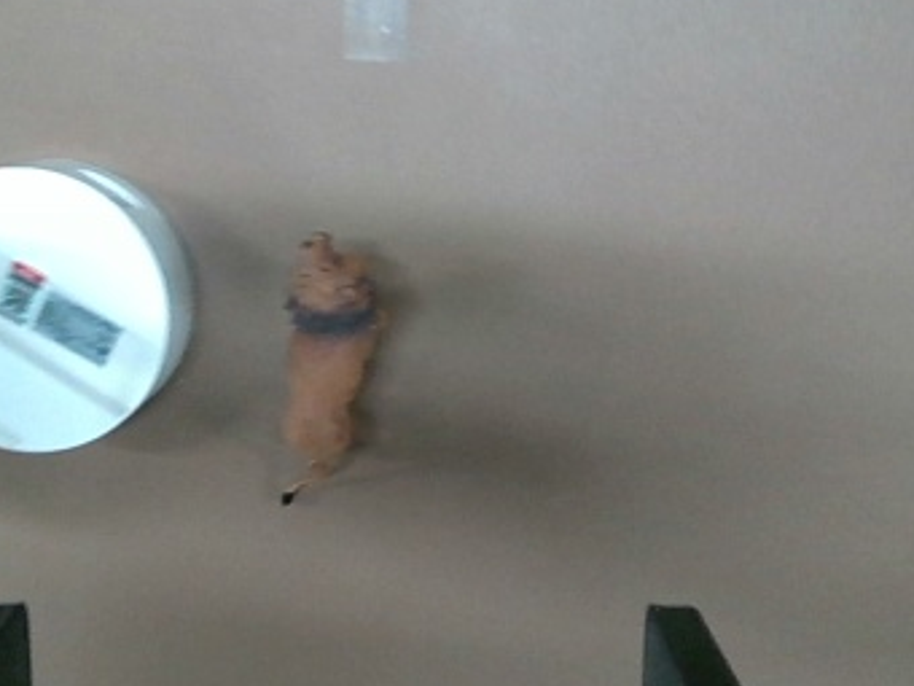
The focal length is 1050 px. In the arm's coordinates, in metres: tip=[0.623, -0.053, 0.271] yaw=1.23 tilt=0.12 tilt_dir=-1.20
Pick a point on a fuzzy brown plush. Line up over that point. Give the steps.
Fuzzy brown plush: at (334, 316)
Going straight down, the gripper lands at: (442, 274)
Gap right in the image ≈ -0.034 m
Gap up in the image ≈ 0.000 m
Image right, in the arm's axes = (cos(yaw), sin(yaw)) = (cos(1.23), sin(1.23)) = (0.334, 0.942)
Image up, in the arm's axes = (-sin(yaw), cos(yaw)) = (-0.942, 0.334)
Move = gap right × image right + gap up × image up = -0.034 × (0.334, 0.942) + 0.000 × (-0.942, 0.334) = (-0.011, -0.032) m
Goal = tip + move = (0.623, -0.053) + (-0.011, -0.032) = (0.612, -0.085) m
Length of the move = √((-0.011)² + (-0.032)²) = 0.034 m
Lined up already (within 0.02 m)? 0.034 ≥ 0.02, so no
